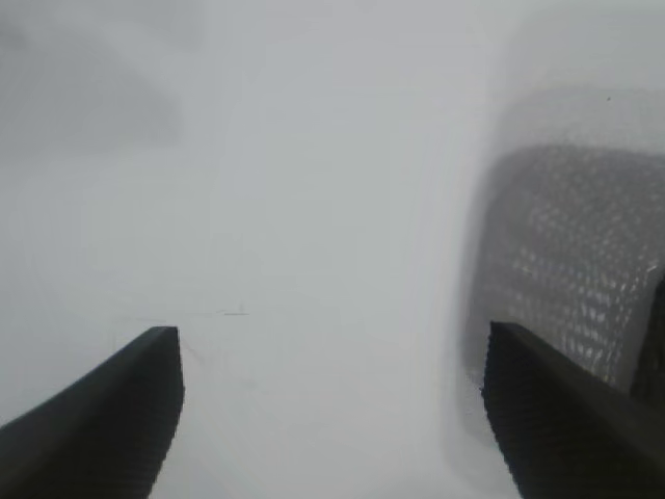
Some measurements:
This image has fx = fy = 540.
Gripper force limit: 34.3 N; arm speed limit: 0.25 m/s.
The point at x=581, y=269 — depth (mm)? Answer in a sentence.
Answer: The point at x=581, y=269 appears at a camera distance of 300 mm.
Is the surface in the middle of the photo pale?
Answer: Yes, it is.
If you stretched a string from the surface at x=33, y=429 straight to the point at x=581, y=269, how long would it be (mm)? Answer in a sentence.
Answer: The real-world distance between the surface at x=33, y=429 and the point at x=581, y=269 is approximately 286 mm.
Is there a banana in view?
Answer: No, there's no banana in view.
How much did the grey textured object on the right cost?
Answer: I can't tell its price from the photo.
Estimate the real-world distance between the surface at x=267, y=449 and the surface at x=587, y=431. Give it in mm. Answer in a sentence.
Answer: The real-world distance between the surface at x=267, y=449 and the surface at x=587, y=431 is approximately 268 mm.
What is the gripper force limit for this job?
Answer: It's 34.3 N.
